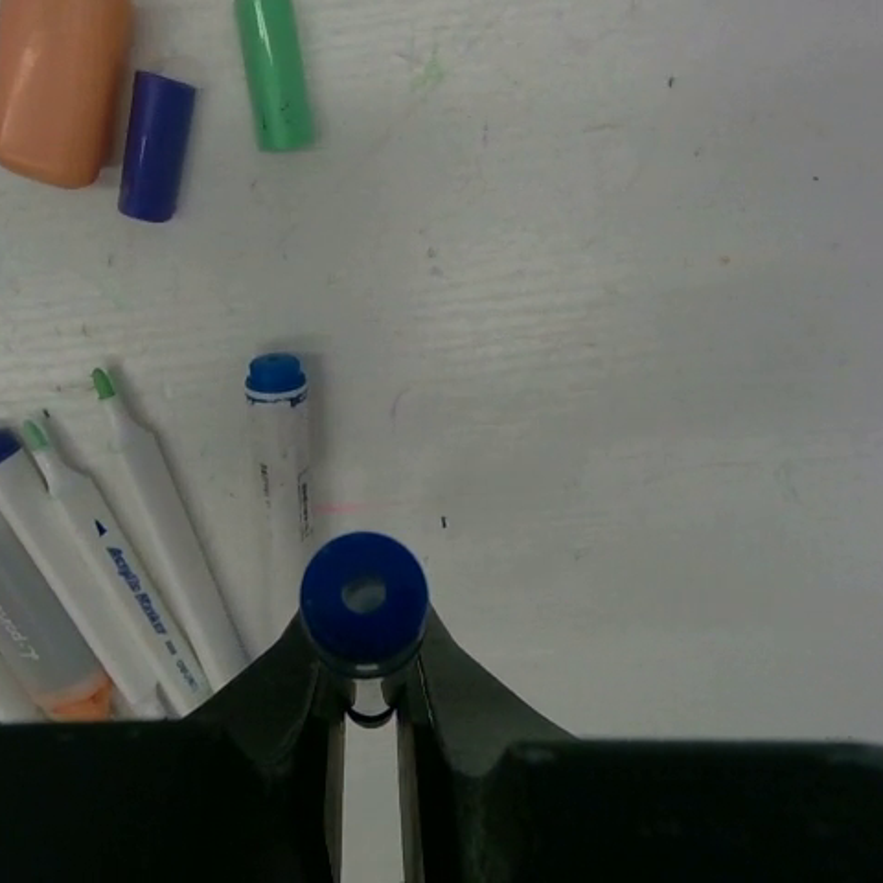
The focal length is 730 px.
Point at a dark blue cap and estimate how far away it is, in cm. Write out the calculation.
Pixel: (155, 137)
Edges: (143, 220), (167, 79)
Apparent size = √((167 - 143)² + (220 - 79)²) = 143 px
Actual size ≈ 3.0 cm
Distance = focal length × actual size / apparent size = 730 × 3.0 / 143 = 15.3 cm
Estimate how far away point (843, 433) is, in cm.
20.3
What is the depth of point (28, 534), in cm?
19.3
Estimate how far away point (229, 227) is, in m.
0.173
